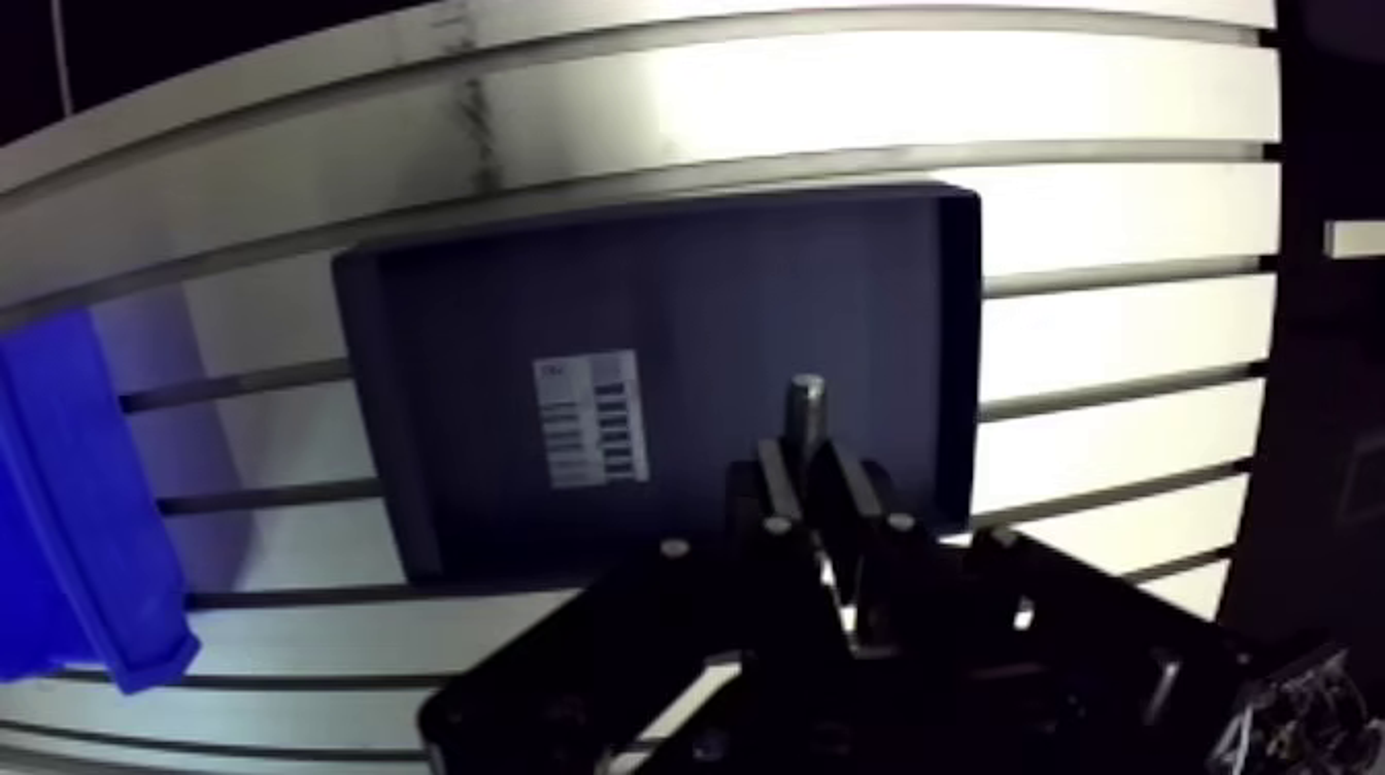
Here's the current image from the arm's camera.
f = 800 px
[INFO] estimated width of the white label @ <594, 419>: 3.5 centimeters.
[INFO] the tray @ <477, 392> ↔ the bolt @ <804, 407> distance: 14.4 centimeters.
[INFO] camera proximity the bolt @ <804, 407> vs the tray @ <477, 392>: The bolt.
